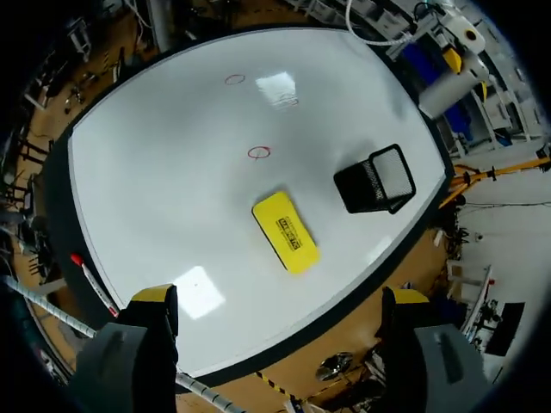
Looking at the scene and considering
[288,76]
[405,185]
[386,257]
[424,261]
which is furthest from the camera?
[424,261]

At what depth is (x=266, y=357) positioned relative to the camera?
0.800 ft

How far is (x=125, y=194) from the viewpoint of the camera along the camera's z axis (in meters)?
0.205

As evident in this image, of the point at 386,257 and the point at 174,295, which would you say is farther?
the point at 386,257

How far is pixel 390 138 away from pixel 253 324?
455mm

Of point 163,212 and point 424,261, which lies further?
point 424,261

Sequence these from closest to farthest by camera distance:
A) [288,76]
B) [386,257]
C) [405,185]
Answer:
[405,185] < [288,76] < [386,257]

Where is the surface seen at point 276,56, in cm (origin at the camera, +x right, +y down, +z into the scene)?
(-0.7, -32.4, 27.9)

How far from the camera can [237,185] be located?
24.9cm

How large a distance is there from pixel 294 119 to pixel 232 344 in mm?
389

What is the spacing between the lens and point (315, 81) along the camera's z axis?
0.295m

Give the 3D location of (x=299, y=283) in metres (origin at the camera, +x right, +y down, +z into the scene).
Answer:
(0.029, 0.112, 0.262)

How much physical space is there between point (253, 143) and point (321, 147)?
4.42 inches

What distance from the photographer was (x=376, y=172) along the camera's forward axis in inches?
7.52

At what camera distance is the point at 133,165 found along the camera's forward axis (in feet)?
0.689

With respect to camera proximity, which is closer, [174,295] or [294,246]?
[174,295]

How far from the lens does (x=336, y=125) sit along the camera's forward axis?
0.296m

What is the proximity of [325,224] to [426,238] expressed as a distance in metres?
1.856

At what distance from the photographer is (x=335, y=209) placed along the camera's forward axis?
0.283m

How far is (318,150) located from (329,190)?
0.227 feet

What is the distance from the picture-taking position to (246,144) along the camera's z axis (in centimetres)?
25.6

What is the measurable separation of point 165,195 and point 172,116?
0.132 meters

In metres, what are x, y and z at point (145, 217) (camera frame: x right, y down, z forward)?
(-0.198, 0.010, 0.213)
